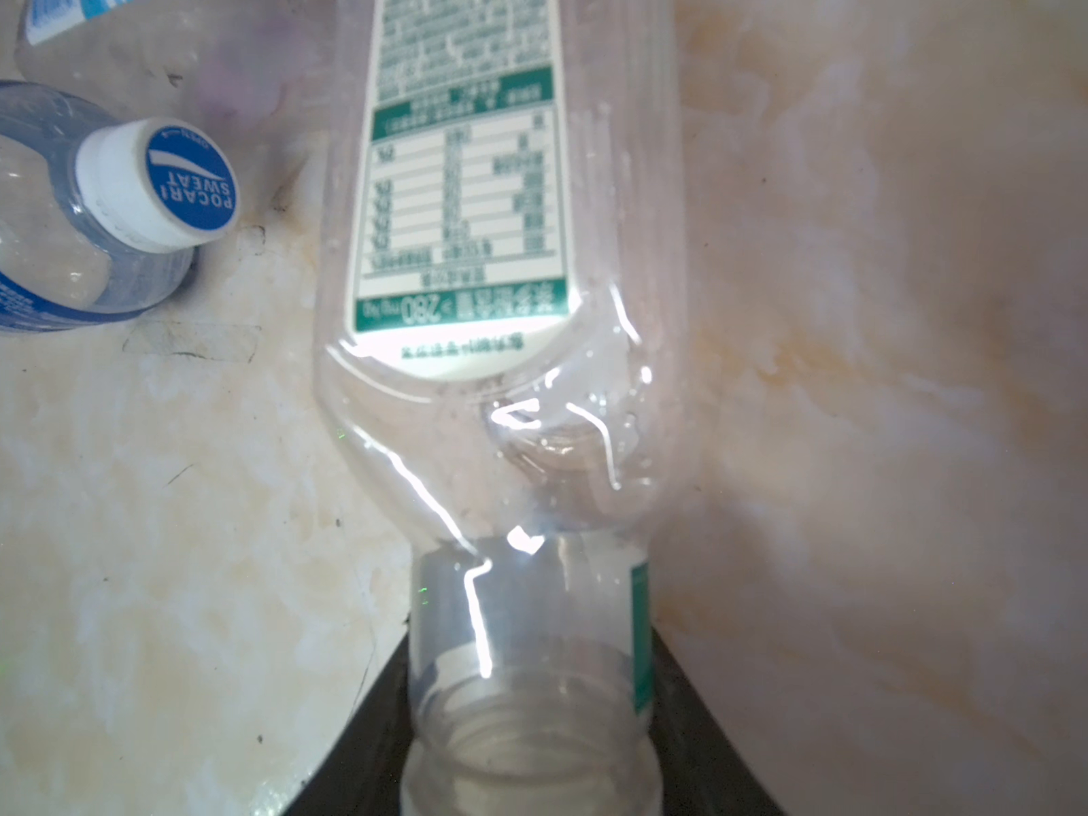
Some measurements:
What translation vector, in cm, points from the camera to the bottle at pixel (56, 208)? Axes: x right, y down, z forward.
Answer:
(-13.1, -4.6, 12.6)
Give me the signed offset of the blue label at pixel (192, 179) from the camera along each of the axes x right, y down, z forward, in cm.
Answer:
(-9.3, -5.4, 12.7)
